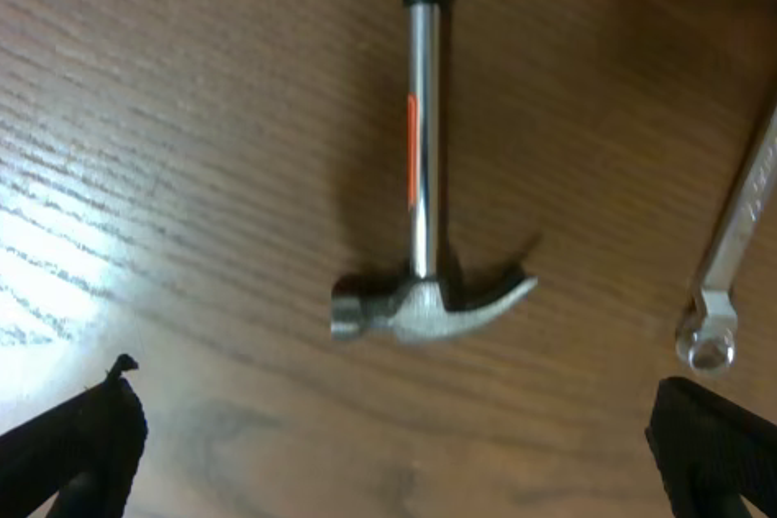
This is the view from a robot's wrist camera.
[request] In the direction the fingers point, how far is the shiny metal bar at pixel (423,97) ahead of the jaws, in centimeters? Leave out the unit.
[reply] 8.6
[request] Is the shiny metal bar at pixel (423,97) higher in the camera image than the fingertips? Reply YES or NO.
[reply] YES.
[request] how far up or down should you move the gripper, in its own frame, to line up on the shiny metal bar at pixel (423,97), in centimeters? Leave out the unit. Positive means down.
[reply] -4.1
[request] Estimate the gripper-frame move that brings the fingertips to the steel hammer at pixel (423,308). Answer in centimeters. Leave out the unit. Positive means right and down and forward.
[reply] (1.0, 2.1, 6.9)
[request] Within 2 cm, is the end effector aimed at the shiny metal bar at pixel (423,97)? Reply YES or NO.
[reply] NO.
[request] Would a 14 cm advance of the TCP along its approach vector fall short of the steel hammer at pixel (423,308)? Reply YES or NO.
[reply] NO.
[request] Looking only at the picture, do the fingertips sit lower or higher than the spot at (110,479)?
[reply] Higher.
